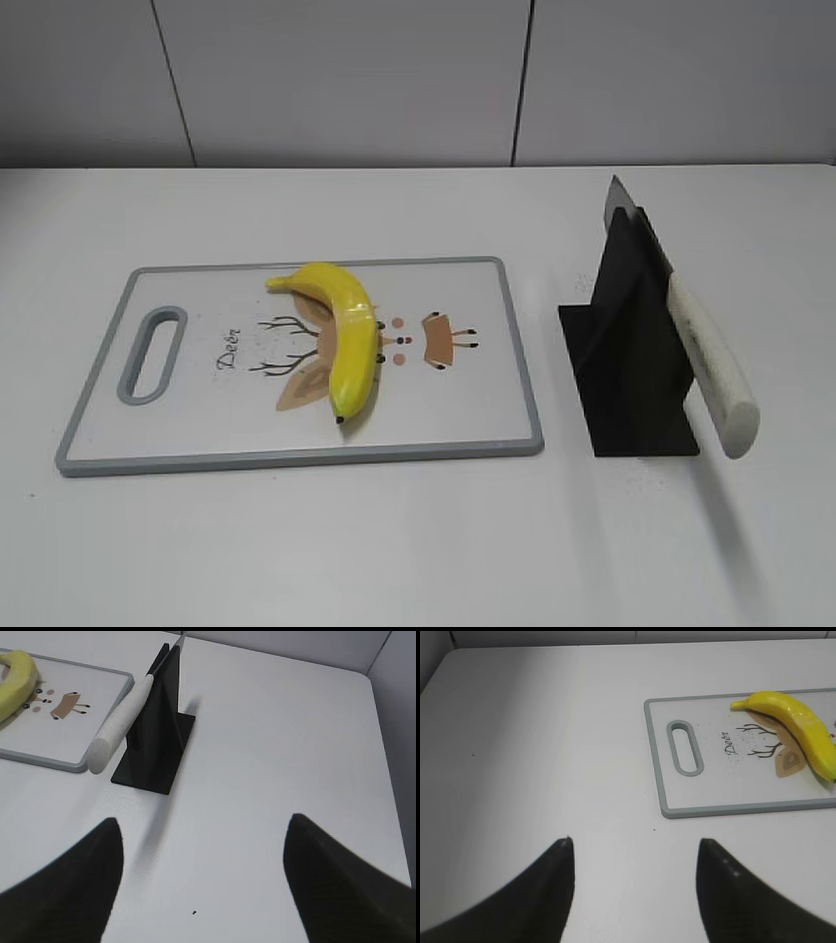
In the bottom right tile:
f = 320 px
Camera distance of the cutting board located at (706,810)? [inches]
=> 15.4 inches
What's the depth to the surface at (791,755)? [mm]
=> 445 millimeters
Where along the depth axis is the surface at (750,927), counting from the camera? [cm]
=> 7.2 centimeters
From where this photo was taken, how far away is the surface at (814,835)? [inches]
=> 14.8 inches
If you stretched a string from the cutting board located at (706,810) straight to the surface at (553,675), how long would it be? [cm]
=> 38.1 centimeters
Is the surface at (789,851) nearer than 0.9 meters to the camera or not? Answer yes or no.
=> yes
